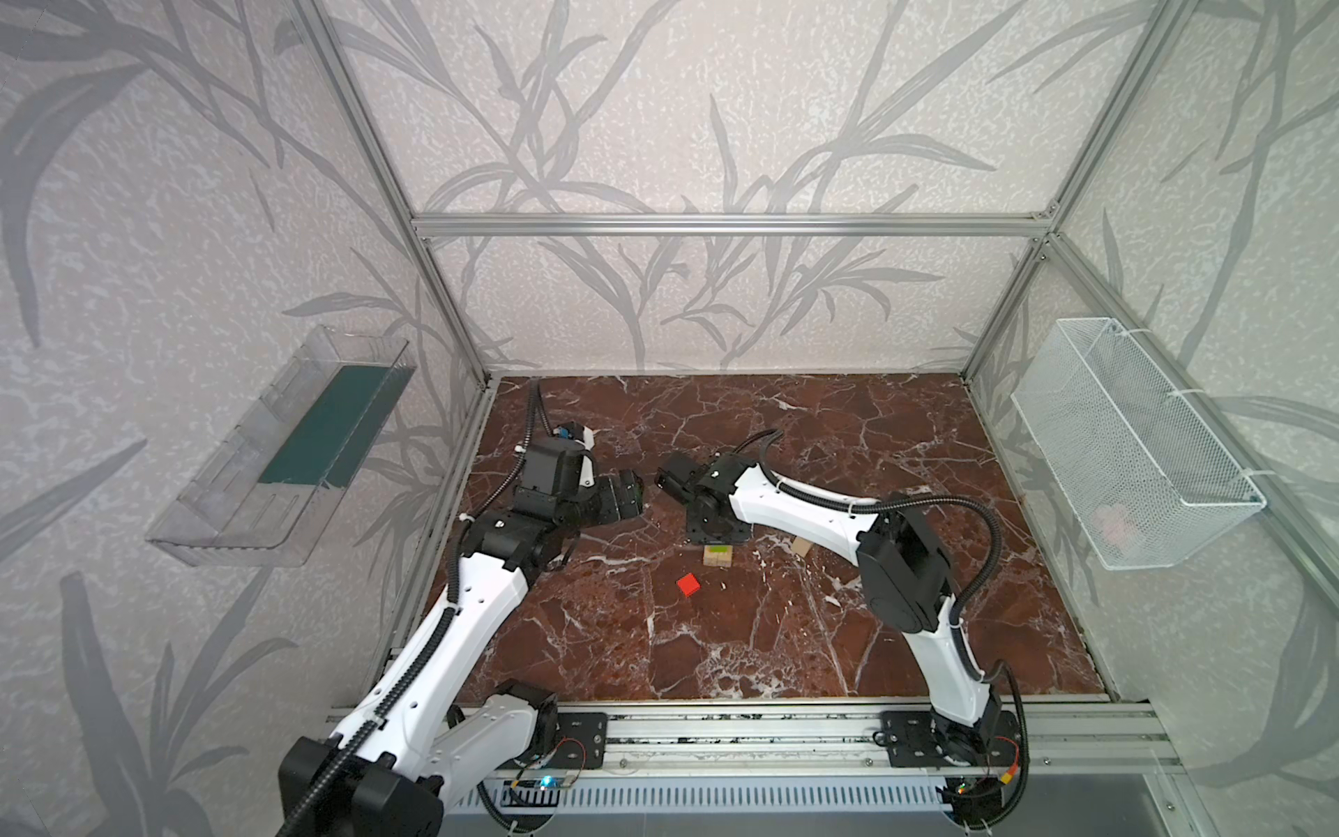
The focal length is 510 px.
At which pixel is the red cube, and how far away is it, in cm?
(688, 583), 90.3 cm
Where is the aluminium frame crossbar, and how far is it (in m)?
(424, 225), 0.955 m
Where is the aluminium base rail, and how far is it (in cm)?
(755, 737), 76.6 cm
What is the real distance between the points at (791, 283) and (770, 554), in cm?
56.6
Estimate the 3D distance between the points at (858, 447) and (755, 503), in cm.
55.2
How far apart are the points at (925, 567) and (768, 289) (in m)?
0.718
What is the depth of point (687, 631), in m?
0.858
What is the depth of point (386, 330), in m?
0.925
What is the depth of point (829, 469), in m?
1.071
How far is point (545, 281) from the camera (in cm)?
108.5
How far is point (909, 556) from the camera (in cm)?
55.7
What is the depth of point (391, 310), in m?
0.945
